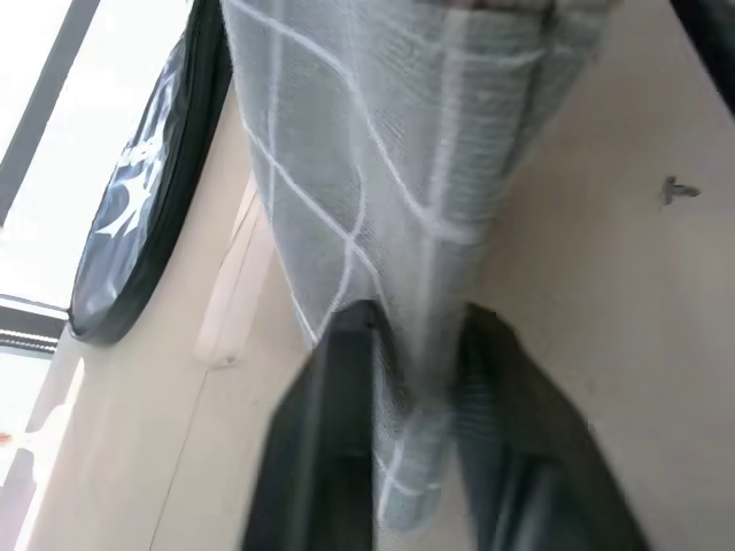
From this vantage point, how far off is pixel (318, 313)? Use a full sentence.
Relative to the camera, pixel (318, 313) sits at a depth of 0.128 m.
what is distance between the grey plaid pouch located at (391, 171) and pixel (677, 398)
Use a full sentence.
The distance of the grey plaid pouch located at (391, 171) from pixel (677, 398) is about 0.069 m.
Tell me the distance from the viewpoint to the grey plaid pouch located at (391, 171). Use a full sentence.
The estimated depth of the grey plaid pouch located at (391, 171) from the camera is 0.071 m.
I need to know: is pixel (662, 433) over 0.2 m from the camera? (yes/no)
no
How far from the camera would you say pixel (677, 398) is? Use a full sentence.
In this image, the depth of pixel (677, 398) is roughly 0.085 m.
